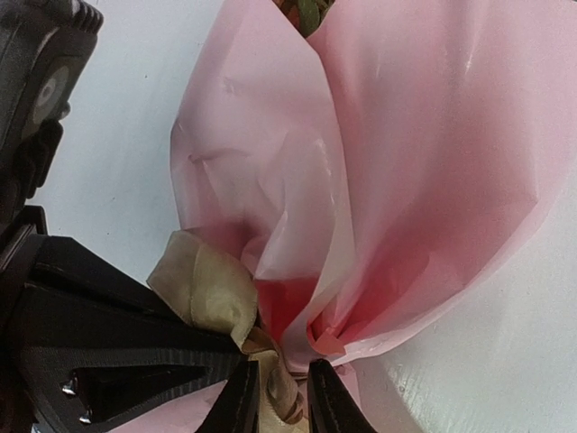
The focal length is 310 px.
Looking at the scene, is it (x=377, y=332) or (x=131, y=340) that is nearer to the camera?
(x=131, y=340)

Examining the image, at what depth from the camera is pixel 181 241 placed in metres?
0.12

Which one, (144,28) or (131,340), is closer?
(131,340)

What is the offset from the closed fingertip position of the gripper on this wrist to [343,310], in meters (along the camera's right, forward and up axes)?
(0.020, 0.014, 0.017)

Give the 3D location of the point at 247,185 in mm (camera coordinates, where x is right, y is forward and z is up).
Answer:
(-14, 128, 13)

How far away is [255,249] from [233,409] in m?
0.07

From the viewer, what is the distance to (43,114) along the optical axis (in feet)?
0.18

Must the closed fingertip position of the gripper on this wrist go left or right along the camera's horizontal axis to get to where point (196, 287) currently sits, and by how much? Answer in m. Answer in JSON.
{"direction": "left", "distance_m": 0.030}

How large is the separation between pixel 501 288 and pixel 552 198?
54mm

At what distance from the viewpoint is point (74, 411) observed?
72mm

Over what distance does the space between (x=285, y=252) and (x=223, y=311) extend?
0.03m

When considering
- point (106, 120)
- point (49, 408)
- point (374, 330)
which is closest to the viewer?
point (49, 408)

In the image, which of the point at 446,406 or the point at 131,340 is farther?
the point at 446,406

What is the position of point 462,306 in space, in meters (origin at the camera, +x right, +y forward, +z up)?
(0.090, 0.133, -0.044)

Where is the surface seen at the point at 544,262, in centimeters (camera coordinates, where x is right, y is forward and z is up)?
(13.3, 11.7, -2.3)

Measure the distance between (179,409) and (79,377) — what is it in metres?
0.06

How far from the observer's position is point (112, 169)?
0.828 feet

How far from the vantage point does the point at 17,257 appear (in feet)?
0.24

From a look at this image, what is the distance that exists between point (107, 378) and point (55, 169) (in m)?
0.33

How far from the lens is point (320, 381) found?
0.08 metres

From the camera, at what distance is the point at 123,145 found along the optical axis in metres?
0.25

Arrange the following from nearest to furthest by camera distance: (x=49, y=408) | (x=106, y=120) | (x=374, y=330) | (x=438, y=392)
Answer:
(x=49, y=408) → (x=374, y=330) → (x=438, y=392) → (x=106, y=120)

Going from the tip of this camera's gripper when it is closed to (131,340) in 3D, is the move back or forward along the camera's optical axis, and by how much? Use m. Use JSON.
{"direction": "back", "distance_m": 0.018}

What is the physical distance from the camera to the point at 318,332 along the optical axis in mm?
102

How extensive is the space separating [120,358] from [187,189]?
79 millimetres

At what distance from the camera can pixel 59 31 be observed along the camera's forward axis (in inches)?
1.60

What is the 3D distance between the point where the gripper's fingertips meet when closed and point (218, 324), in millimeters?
28
